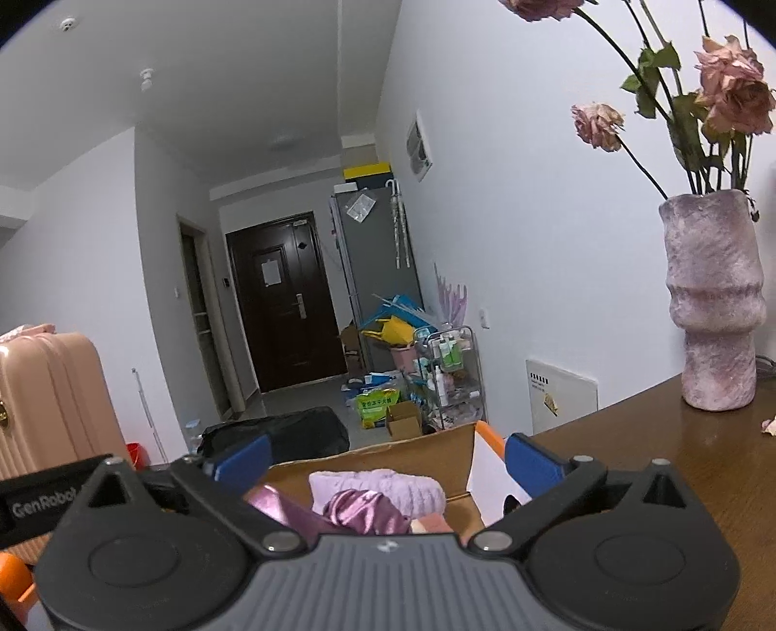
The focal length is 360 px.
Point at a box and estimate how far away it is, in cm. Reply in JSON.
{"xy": [402, 417], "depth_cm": 202.0}
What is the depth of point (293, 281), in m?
4.420
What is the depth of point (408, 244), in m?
2.805
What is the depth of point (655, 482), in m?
0.071
